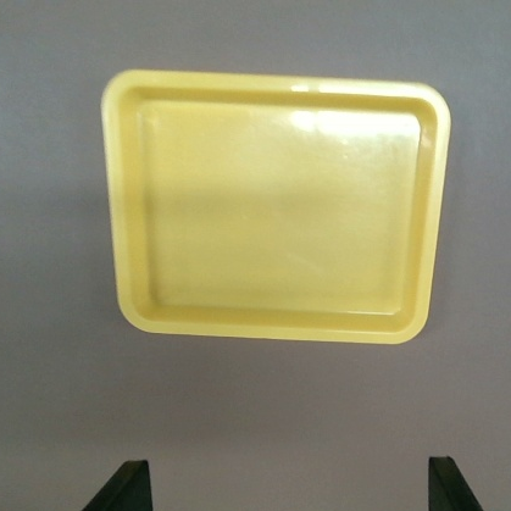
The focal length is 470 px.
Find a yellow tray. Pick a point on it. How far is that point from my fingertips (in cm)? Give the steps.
Where the fingertips would meet: pixel (290, 466), depth ≈ 16.4 cm
Yellow tray: pixel (276, 200), depth ≈ 49.7 cm
Forward = object depth − fingertip depth = 49.7 − 16.4 = 33.3 cm
Right of the fingertips ≈ -3.6 cm
Down from the fingertips ≈ -15.9 cm
Straight-line distance = √(forward² + right² + down²) = √(33.3² + (-3.6)² + (-15.9)²) = 37.1 cm
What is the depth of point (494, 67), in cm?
45.4
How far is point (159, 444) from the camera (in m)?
0.590
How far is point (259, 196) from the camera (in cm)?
49.7
